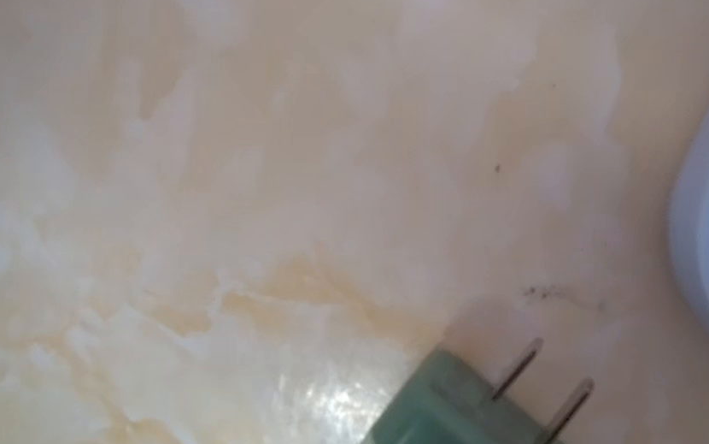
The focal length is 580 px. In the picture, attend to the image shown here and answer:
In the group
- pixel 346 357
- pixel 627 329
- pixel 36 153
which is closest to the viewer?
pixel 627 329

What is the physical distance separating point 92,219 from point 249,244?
0.123 feet

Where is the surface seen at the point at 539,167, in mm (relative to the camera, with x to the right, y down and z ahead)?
(37, -10, 110)

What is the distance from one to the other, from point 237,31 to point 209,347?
0.064 m

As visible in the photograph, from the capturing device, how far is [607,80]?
4.13 inches

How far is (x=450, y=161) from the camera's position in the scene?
116mm

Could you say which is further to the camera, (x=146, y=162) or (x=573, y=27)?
(x=146, y=162)

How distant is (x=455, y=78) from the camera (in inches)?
4.53

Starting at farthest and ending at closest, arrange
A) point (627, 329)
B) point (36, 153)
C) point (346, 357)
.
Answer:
point (36, 153), point (346, 357), point (627, 329)

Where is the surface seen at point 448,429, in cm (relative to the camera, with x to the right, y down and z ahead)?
(1.6, 3.3, 9.4)

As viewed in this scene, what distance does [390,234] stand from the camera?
12.1 centimetres

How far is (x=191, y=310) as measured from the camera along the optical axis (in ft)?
0.454

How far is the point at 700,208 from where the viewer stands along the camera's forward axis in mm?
76

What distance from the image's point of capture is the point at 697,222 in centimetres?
7.6

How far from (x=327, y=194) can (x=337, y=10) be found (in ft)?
0.110

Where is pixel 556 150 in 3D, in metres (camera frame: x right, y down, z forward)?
(0.040, -0.013, 0.109)

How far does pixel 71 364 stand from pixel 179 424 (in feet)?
0.097

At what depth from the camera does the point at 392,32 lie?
0.119 metres

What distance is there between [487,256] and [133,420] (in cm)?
9.2

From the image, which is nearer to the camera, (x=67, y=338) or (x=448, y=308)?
(x=448, y=308)

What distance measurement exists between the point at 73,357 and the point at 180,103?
6.2 centimetres

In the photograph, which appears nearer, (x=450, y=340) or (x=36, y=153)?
(x=450, y=340)

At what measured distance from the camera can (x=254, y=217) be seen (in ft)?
0.432
